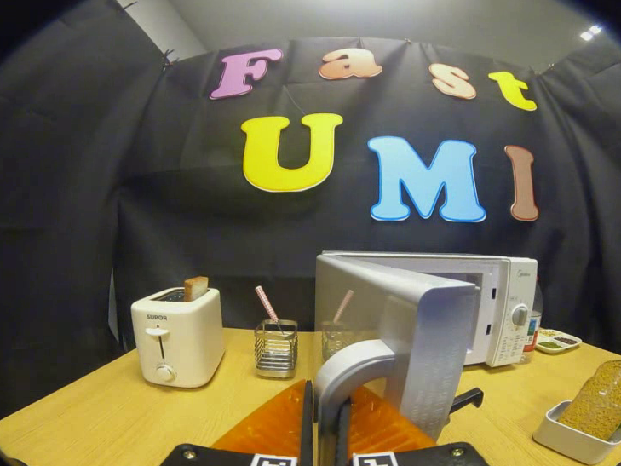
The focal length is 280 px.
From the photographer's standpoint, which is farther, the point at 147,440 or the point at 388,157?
the point at 388,157

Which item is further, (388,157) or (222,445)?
(388,157)

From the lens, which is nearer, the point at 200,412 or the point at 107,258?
the point at 200,412

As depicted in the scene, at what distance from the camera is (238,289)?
0.778 metres

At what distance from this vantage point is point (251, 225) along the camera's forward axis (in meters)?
0.786

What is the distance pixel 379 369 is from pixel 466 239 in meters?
0.745

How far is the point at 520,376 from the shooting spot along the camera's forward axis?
342 mm

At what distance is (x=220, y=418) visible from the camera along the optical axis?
11.12 inches

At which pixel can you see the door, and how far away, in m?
[420, 328], 0.102 m

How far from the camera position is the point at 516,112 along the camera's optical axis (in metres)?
0.762

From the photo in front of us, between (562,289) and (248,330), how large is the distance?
41.96 inches

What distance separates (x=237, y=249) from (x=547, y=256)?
40.23 inches

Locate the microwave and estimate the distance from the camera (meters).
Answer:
[504, 300], 0.392 meters

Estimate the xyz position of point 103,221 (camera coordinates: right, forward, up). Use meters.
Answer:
(-0.684, 0.741, 0.073)

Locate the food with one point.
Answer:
[606, 397]

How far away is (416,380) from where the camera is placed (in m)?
0.100

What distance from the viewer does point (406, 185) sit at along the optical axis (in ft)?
2.473

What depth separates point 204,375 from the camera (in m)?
0.376

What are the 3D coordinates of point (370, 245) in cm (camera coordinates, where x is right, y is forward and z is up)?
(16.3, 75.2, -3.8)

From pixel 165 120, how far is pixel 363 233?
2.824ft

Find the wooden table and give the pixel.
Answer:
(112,422)
